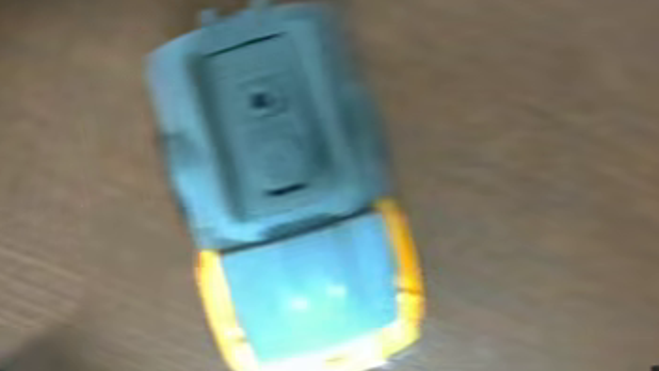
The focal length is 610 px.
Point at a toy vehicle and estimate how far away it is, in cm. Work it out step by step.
Pixel: (270, 125)
Endpoints: (187, 220), (386, 163)
Apparent size = sqrt((386 - 187)^2 + (220 - 163)^2) = 207 px
Physical size: about 4.8 cm
Distance from the camera = focal length * physical size / apparent size = 610 * 4.8 / 207 = 14.1 cm
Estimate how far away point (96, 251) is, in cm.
20.1
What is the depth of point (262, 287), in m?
0.137
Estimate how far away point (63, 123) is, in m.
0.200
